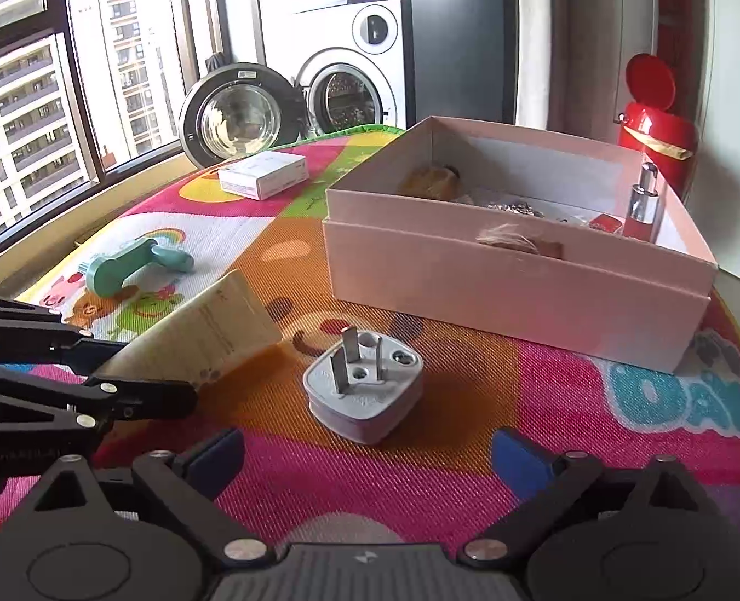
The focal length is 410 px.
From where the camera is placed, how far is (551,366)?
187 mm

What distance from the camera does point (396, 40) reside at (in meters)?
1.140

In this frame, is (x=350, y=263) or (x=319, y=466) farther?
(x=350, y=263)

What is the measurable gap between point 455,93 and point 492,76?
0.143m

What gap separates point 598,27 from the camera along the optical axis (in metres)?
0.923

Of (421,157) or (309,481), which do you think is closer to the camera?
(309,481)

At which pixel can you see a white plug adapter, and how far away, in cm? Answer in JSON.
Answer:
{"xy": [364, 386], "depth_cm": 15.7}

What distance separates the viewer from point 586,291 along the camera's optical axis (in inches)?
6.66

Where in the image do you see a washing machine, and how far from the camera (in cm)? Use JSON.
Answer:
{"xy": [345, 90], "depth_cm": 146.6}

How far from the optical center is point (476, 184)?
354 millimetres

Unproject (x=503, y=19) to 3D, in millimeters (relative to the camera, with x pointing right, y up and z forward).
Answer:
(376, 811, 918)

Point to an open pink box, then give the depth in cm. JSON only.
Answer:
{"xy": [515, 287], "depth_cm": 18.5}

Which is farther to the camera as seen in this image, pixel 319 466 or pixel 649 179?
pixel 649 179

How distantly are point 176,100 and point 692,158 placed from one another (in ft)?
8.008

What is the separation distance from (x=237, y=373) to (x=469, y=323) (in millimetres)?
122

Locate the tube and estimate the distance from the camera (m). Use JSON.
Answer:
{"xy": [202, 336], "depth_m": 0.183}

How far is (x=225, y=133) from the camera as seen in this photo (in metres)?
1.513

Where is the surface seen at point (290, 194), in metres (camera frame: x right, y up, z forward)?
(-0.077, 0.104, 0.382)

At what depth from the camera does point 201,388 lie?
186mm

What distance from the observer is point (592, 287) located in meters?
0.167

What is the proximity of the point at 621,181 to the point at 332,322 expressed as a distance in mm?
274
